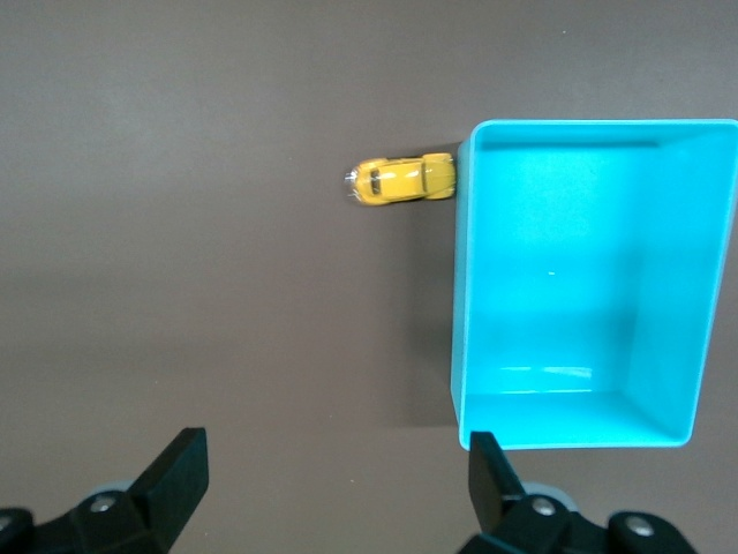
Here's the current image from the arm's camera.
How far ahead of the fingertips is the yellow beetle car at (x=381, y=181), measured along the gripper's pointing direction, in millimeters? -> 315 millimeters
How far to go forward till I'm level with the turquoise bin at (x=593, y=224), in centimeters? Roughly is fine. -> 35 centimeters
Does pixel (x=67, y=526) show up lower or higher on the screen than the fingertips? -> lower
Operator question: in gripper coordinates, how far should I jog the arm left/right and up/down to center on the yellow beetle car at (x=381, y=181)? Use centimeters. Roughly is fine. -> right by 2 centimeters / up by 12 centimeters
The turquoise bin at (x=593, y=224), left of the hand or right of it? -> right
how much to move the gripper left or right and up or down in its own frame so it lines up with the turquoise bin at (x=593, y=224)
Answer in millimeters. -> right by 265 millimeters / up by 81 millimeters
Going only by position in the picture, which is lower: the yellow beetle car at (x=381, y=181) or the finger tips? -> the finger tips
